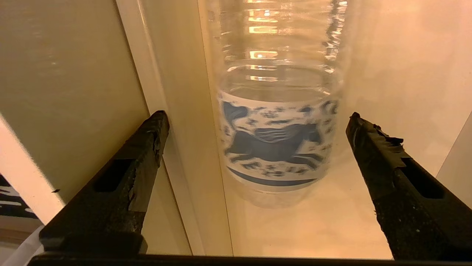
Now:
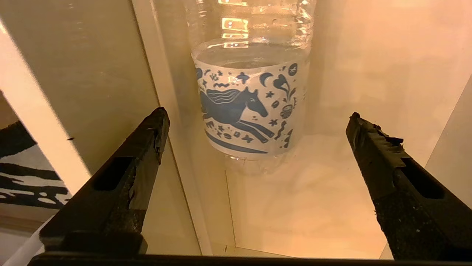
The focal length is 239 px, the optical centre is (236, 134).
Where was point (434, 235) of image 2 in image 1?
on the gripper
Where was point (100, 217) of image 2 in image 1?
on the gripper
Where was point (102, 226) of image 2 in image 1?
on the gripper
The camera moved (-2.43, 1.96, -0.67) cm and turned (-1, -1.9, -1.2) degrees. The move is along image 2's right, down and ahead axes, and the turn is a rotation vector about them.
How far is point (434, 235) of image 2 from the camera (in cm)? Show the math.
In image 1: it moves with the camera, so can't triangulate
Estimated depth ≈ 6.4 cm
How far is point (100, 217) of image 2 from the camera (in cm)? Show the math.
In image 1: it moves with the camera, so can't triangulate
Estimated depth ≈ 6.3 cm
